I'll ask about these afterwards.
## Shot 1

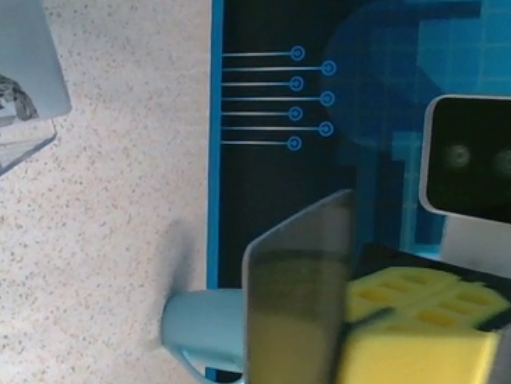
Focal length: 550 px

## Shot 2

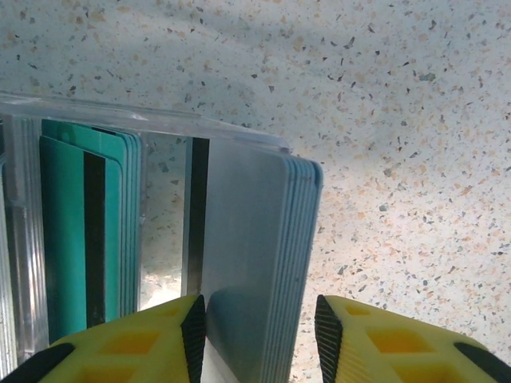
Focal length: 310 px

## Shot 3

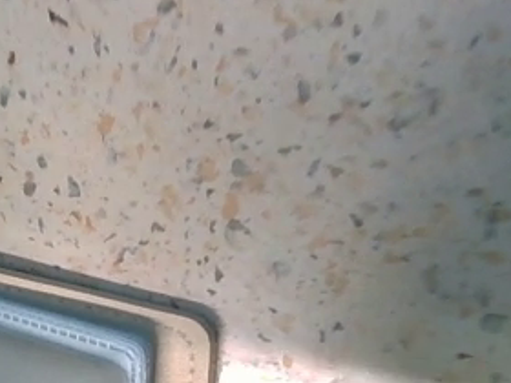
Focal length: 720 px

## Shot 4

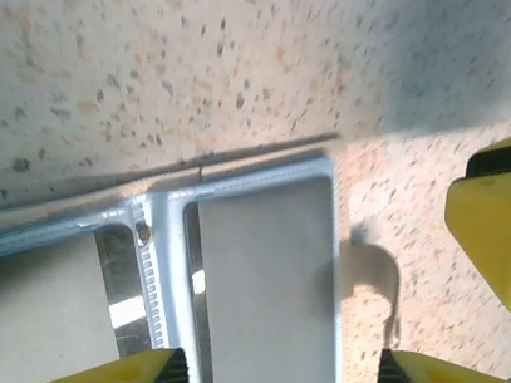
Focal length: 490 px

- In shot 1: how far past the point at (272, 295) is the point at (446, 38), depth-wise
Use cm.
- It's 56.5 centimeters deeper.
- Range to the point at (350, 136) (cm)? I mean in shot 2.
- Roughly 13.8 centimeters from the viewpoint.
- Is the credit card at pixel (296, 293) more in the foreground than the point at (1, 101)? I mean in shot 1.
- Yep
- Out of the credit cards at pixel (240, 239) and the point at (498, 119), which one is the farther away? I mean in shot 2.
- It would be the point at (498, 119).
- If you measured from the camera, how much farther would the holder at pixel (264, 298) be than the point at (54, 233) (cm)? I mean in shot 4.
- Estimated 4.0 centimeters.
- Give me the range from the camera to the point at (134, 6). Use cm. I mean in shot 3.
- Roughly 11.9 centimeters.
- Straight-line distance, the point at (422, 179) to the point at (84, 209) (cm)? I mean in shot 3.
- 6.0 centimeters
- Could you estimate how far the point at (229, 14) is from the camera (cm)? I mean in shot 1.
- I'd say 71.8 centimeters.
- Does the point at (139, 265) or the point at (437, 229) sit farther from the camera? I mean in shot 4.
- The point at (437, 229) lies farther out.
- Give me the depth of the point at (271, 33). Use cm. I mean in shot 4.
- The point at (271, 33) sits about 15.0 centimeters away.
